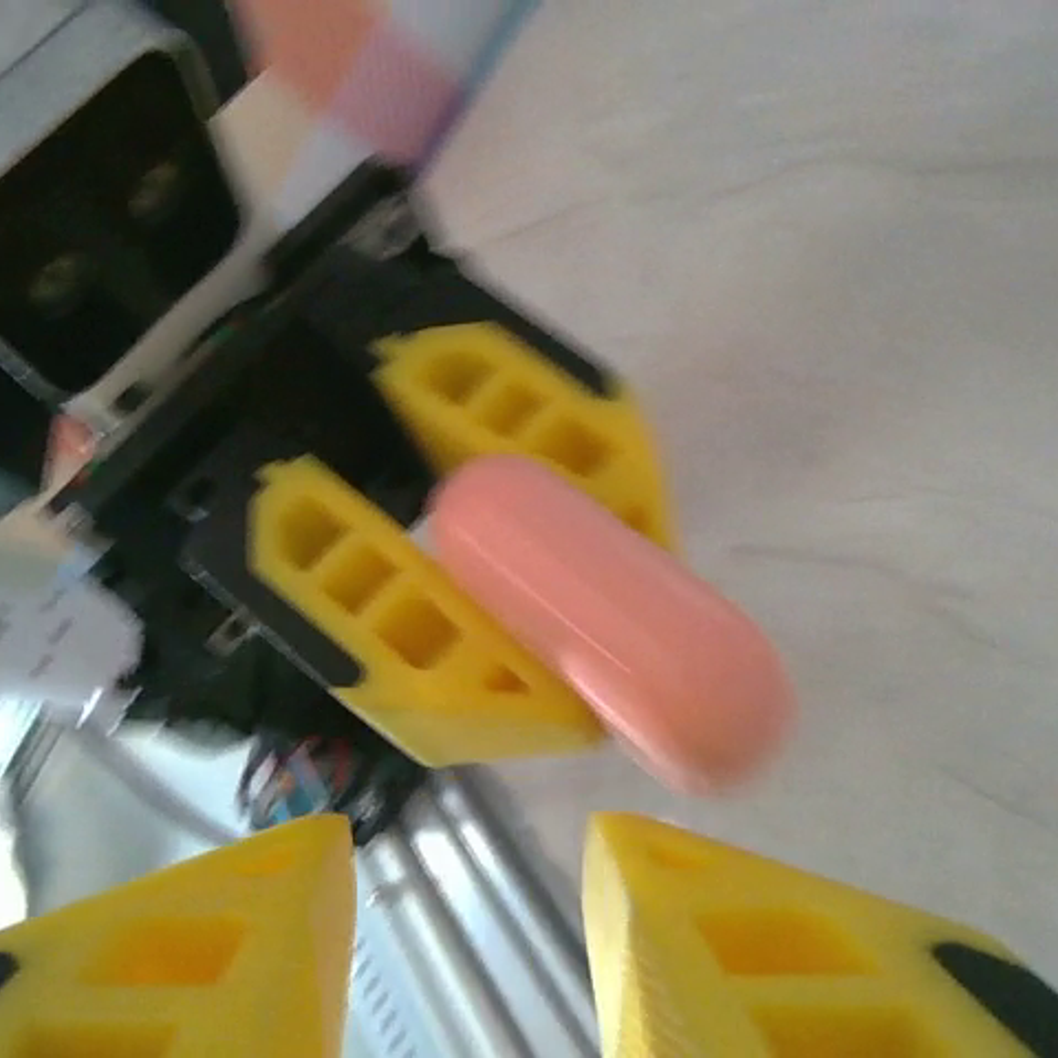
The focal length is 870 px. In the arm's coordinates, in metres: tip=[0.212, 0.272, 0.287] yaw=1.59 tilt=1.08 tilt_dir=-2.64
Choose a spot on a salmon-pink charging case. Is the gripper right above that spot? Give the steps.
Salmon-pink charging case: at (666, 660)
Spot straight below the gripper: (1029, 907)
Offset right in the picture ~ 0.014 m, ignoring height (the point only appears left of the landing spot because of the viewpoint)
Offset up in the picture ~ 0.024 m
Picture right, in the arm's axes = (cos(yaw), sin(yaw)) = (cos(1.59), sin(1.59)) = (-0.019, 1.000)
Picture up, in the arm's axes = (-sin(yaw), cos(yaw)) = (-1.000, -0.019)
Move = offset right * picture right + offset up * picture up = 0.014 * (-0.019, 1.000) + 0.024 * (-1.000, -0.019) = (-0.024, 0.014) m
Goal = tip + move = (0.212, 0.272) + (-0.024, 0.014) = (0.188, 0.286) m
Distance to move = sqrt((-0.024)**2 + 0.014**2) = 0.028 m
Lined up (within 0.02 m)? 0.028 >= 0.02, so no
